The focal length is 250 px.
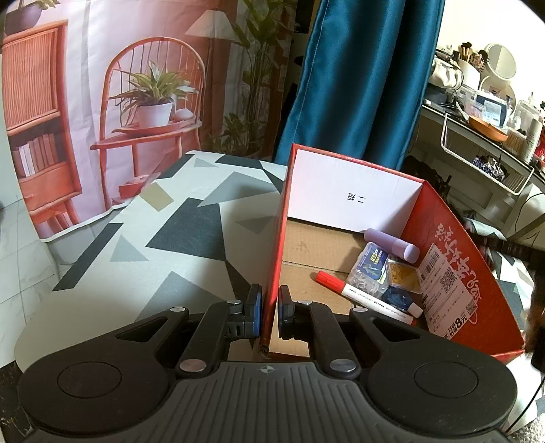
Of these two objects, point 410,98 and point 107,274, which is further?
point 410,98

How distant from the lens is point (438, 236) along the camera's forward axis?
289mm

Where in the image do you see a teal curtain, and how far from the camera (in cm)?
(358, 85), 46.5 cm

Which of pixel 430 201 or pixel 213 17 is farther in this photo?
pixel 213 17

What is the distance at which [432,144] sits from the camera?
3.575 feet

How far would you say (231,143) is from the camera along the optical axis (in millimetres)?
1149

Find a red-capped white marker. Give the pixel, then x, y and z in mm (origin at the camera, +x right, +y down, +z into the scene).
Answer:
[366, 300], at (121, 86, 290)

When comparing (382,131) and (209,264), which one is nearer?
(209,264)

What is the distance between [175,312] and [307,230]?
12.85 inches

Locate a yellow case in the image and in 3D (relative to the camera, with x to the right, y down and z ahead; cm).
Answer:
(403,278), at (18.1, 6.4, 30.3)

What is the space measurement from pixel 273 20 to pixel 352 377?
4.362 feet

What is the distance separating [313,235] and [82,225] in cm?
82.4

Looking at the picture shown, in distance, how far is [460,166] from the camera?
3.353ft

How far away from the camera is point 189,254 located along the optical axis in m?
0.32

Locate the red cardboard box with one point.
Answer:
(279,245)

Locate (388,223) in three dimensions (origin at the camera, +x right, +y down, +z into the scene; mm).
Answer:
(199, -11, 391)

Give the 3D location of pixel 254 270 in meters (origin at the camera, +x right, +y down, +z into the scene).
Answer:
(-0.018, 0.051, 0.320)

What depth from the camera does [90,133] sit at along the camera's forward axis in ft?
2.07

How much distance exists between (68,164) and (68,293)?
62.6cm

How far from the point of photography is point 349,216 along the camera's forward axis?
0.39 metres

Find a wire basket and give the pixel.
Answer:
(483, 163)

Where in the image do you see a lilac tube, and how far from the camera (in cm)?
(391,245), 33.6 cm

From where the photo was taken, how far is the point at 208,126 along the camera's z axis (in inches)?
39.68
